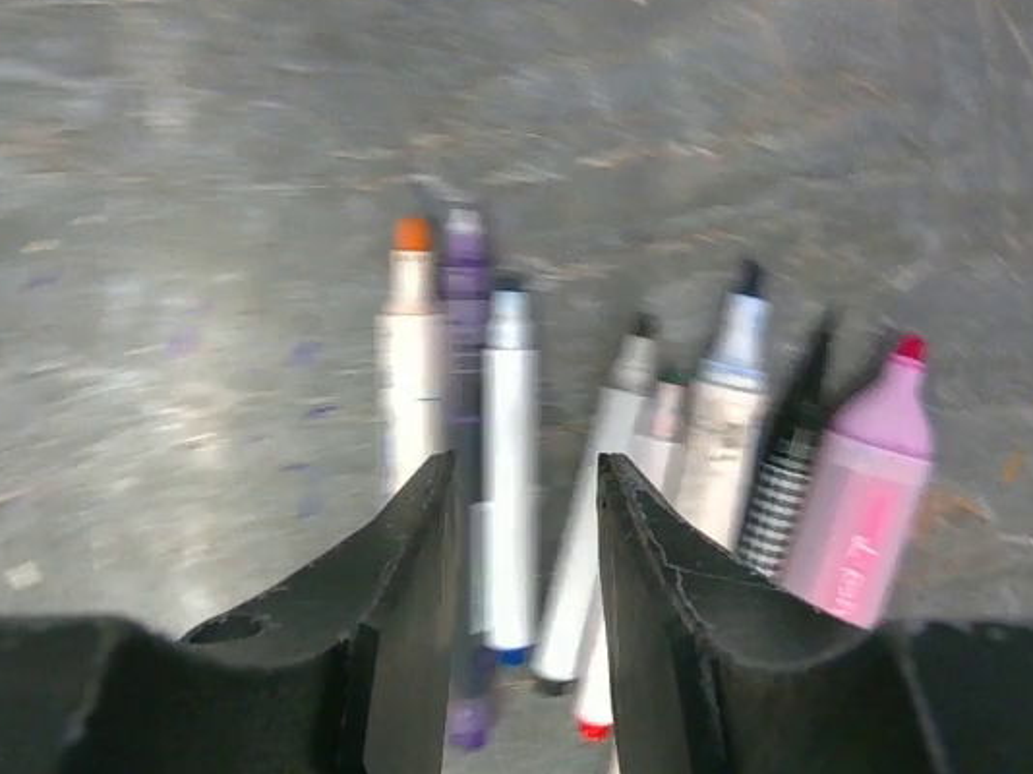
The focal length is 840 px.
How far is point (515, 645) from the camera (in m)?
0.19
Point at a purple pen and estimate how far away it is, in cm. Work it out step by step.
Pixel: (465, 258)
Edge pixels: (466, 204), (466, 747)
Size in the image = 747 - 204 = 543 px
Physical size ≈ 12.5 cm
Depth = focal length * physical size / size in the image = 840 * 12.5 / 543 = 19.3 cm
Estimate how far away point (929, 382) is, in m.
0.19
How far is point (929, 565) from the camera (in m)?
0.19
